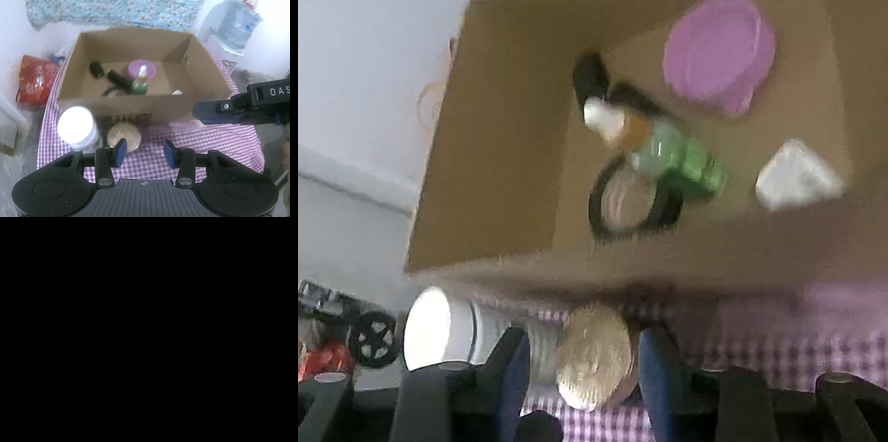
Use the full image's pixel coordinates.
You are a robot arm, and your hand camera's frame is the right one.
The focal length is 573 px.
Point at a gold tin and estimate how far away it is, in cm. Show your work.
Pixel: (595, 366)
Edge pixels: (595, 305), (595, 410)
Apparent span = 410 - 305 = 105 px
True span: about 5.4 cm
Depth = focal length * true span / apparent span = 573 * 5.4 / 105 = 29.5 cm
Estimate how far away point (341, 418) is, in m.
0.079
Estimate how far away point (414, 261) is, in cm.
32.5
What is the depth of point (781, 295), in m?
0.252
